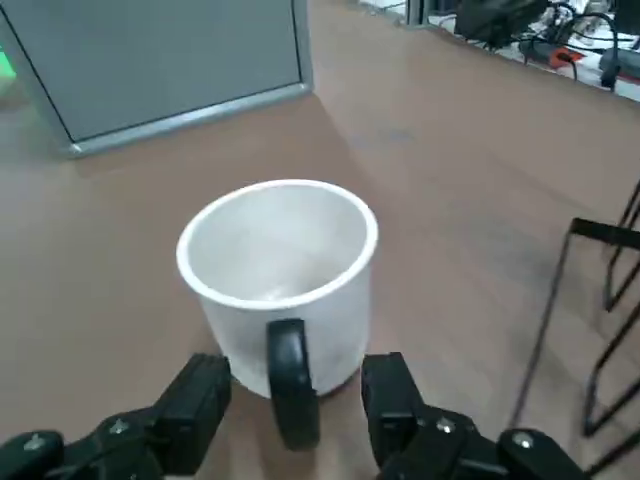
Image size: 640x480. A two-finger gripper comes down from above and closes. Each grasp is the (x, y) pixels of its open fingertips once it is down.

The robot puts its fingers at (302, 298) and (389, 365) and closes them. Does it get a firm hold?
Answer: Yes

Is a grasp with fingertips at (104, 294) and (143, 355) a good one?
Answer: No

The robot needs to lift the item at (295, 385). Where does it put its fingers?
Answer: [[244, 388], [398, 272]]

